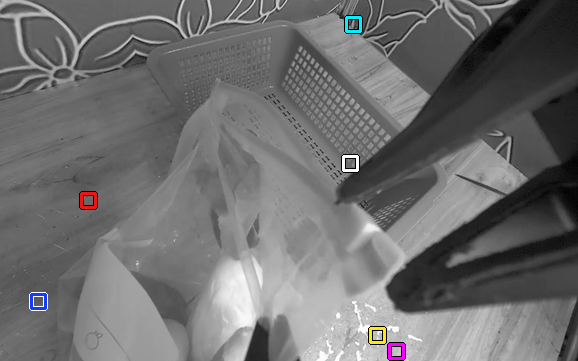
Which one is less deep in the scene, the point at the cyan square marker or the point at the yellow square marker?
The point at the yellow square marker

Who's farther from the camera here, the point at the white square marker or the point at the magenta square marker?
The point at the white square marker

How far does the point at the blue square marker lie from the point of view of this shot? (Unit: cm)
28.3 cm

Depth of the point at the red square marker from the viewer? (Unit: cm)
34.5 cm

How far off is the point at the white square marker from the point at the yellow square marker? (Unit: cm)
23.3 cm

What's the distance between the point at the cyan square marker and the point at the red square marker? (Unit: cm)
78.2 cm

